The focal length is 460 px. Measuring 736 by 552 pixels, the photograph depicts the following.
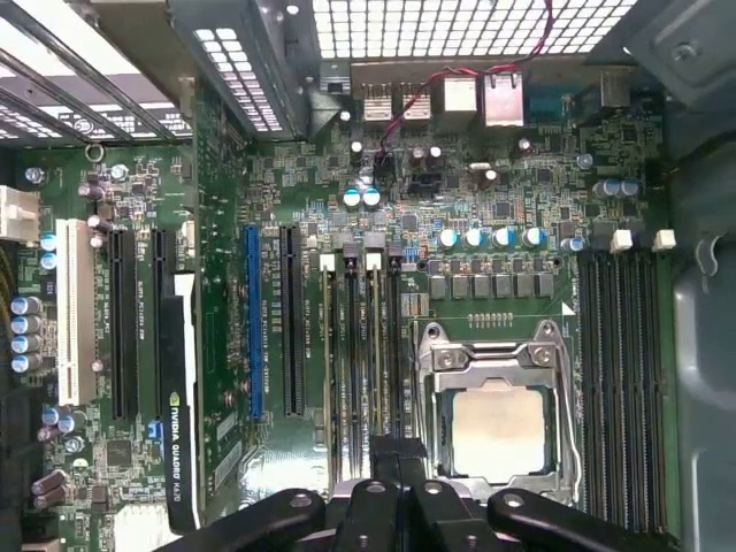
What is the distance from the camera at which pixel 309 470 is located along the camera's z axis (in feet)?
0.720

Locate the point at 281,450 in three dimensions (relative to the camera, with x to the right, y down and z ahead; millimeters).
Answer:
(-41, 81, 220)

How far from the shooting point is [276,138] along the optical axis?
21.9 centimetres

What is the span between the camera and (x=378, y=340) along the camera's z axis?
0.722ft

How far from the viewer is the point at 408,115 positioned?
209 millimetres

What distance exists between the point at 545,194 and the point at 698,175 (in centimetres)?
6.5

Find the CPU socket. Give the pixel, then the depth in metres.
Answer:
(497, 429), 0.214 metres

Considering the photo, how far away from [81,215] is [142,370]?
0.082 meters

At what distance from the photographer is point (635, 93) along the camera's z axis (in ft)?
0.741

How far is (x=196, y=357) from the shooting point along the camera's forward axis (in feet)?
0.500

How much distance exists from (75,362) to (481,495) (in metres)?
0.197

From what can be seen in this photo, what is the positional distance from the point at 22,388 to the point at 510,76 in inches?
10.44

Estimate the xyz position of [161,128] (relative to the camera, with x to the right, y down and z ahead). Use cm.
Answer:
(-9.3, -7.1, 20.7)

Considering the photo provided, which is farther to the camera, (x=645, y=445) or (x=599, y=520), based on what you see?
(x=645, y=445)

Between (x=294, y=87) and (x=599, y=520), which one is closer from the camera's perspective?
(x=599, y=520)

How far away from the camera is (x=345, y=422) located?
219 millimetres

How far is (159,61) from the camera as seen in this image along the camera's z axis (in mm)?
144

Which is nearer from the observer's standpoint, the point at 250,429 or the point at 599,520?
the point at 599,520
